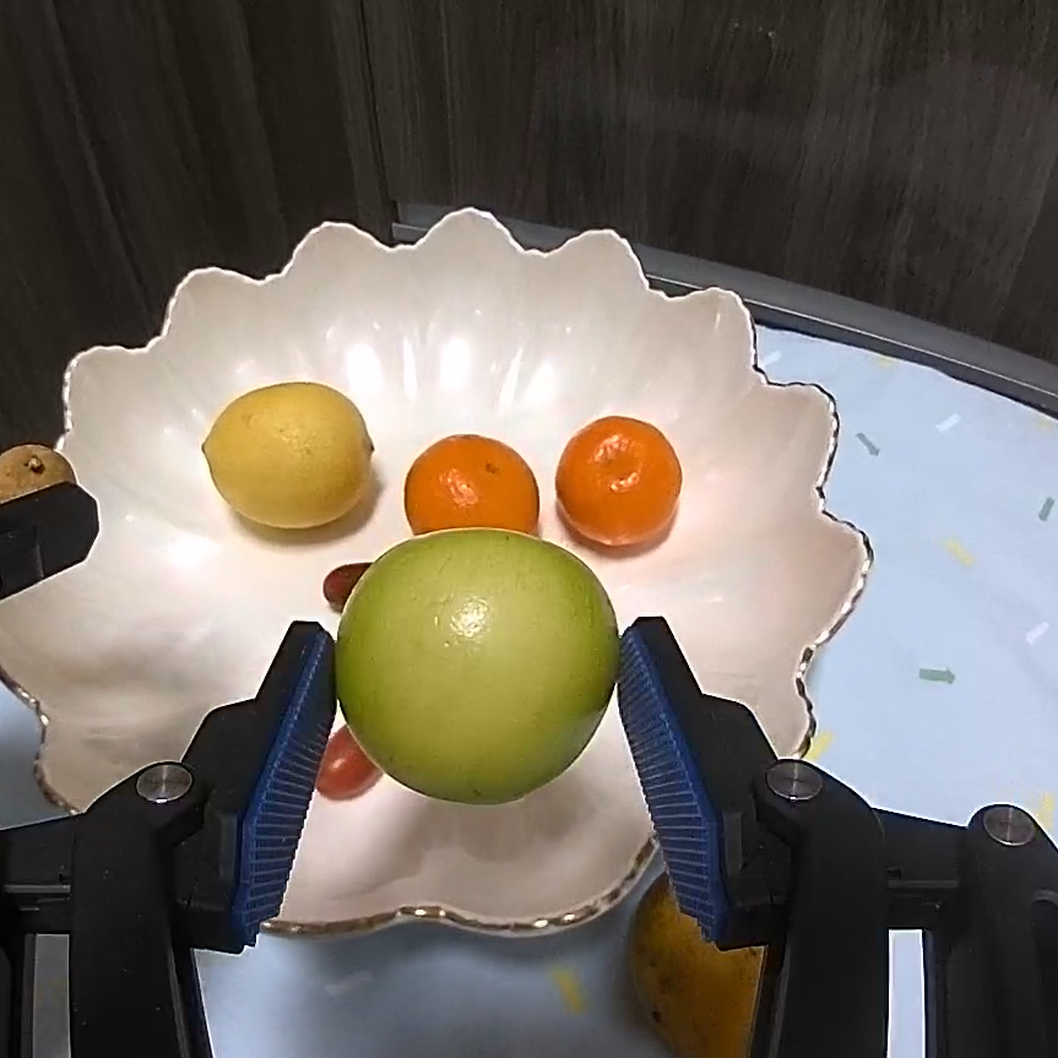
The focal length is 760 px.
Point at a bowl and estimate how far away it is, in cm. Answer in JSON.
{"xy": [448, 332], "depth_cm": 32.6}
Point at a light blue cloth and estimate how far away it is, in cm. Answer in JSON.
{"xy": [1053, 643], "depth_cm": 22.5}
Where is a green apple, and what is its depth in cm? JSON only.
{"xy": [475, 643], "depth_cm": 10.5}
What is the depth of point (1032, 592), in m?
0.241
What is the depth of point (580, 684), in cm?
10.7
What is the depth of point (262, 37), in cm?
52.0
